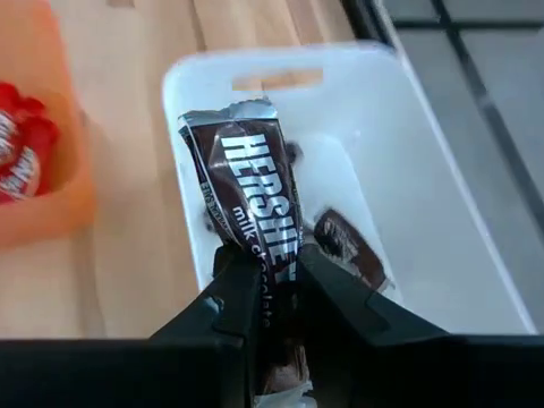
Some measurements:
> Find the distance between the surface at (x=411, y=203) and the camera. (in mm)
224 mm
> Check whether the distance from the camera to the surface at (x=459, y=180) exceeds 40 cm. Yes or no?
no
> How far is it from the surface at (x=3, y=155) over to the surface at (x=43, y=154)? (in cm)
2.1 cm
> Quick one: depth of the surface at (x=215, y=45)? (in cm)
29.2 cm
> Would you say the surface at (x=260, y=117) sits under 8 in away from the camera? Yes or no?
yes
